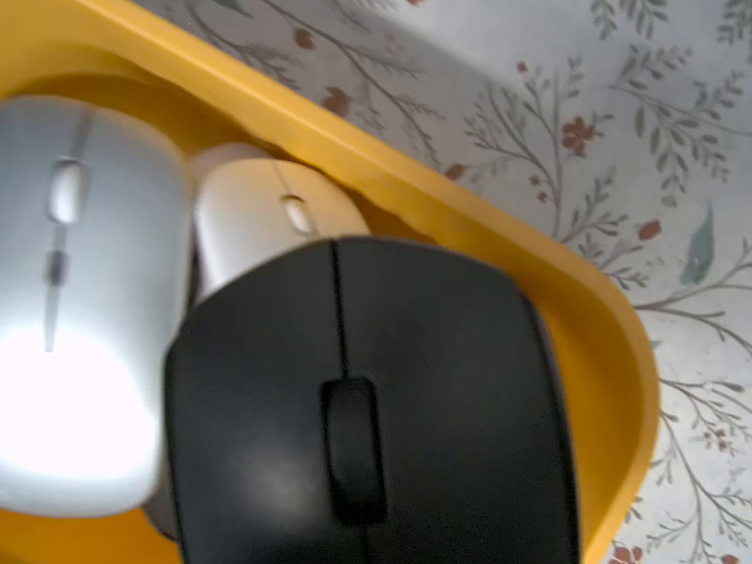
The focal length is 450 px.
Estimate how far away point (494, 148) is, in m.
0.183
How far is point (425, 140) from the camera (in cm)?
18.2
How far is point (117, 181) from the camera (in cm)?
11.8
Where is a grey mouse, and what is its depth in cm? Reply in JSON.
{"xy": [62, 237], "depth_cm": 11.3}
